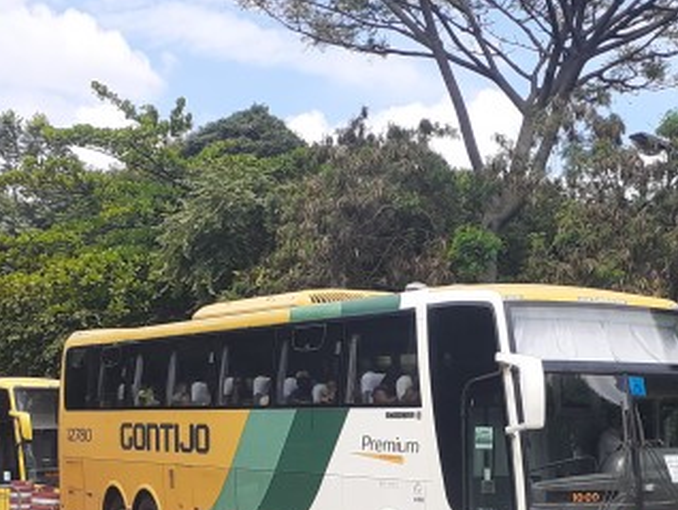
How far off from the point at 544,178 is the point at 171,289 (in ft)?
34.2

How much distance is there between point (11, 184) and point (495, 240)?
1815 centimetres

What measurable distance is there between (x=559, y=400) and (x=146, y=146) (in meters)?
26.4

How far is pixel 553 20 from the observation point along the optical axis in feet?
103

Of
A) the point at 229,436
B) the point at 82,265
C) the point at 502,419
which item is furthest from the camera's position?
the point at 82,265

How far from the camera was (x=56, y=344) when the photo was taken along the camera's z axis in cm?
3612

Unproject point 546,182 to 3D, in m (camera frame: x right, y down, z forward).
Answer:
(3.90, -1.36, 26.88)

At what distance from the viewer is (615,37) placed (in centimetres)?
3167

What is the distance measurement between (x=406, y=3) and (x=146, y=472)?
16.2 m

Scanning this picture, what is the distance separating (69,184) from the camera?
39698 millimetres

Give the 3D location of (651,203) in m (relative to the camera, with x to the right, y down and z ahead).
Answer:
(5.17, -0.84, 23.72)

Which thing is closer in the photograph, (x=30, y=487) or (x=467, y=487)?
(x=467, y=487)

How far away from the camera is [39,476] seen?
26.7m

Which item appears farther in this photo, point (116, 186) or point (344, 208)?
point (116, 186)

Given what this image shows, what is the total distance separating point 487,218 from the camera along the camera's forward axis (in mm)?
27756

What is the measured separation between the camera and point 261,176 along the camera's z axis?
3229 cm

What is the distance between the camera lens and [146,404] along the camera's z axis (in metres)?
20.1

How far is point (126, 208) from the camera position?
3716 centimetres

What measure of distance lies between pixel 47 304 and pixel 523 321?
2467 centimetres

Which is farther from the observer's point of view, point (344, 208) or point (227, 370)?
point (344, 208)

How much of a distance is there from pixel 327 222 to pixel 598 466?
14.8 metres

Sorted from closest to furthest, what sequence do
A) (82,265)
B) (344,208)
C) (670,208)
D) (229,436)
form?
1. (229,436)
2. (670,208)
3. (344,208)
4. (82,265)

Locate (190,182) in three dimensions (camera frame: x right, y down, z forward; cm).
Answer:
(-377, -184, 3622)
